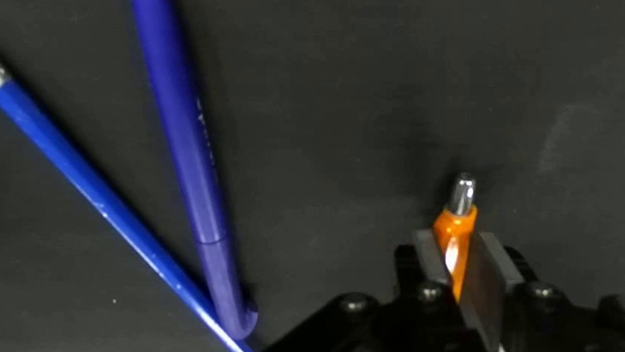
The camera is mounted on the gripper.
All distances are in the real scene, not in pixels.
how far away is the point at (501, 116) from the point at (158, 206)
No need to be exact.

11 cm.

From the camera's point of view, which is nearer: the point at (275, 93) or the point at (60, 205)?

The point at (275, 93).

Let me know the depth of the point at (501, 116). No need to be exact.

15 cm.

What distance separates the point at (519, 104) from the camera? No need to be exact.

15 cm.

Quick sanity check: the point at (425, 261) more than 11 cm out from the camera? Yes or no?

Yes.

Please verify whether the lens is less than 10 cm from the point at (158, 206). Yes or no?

No.

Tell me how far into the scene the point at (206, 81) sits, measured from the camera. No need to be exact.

14 cm.

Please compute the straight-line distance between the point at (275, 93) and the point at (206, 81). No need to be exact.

2 cm.

